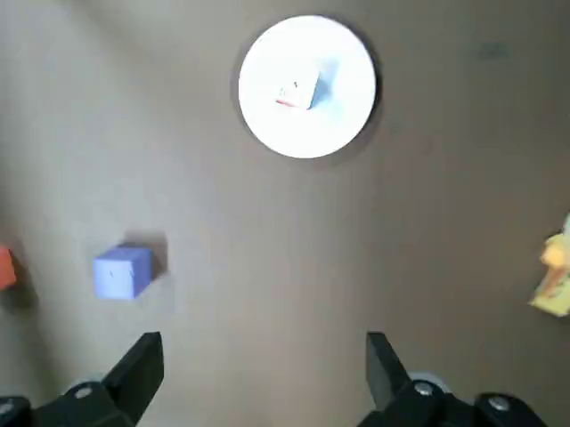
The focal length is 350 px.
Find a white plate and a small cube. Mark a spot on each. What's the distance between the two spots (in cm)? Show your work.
White plate: at (352, 120), depth ≈ 47.6 cm
Small cube: at (298, 86), depth ≈ 43.7 cm
Gap in the image plane ≈ 8.2 cm
Depth gap = 47.6 − 43.7 = 3.9 cm
Total distance = √(gap in the image plane² + depth gap²) = √(8.2² + 3.9²) = 9.1 cm
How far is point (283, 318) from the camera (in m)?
0.556
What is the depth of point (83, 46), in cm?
48.6
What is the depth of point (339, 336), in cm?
55.8
